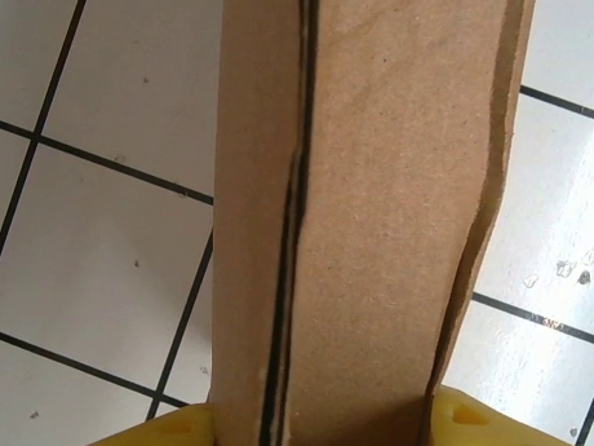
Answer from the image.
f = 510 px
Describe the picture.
A brown piece of cardboard with a dark lengthwise gap sits between yellow gripper fingers above a white tiled floor with dark grout.
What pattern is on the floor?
A grid of dark lines between pale tiles
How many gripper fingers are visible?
Two gripper fingers are visible at the bottom edge.
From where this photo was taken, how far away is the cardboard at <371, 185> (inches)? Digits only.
2.8
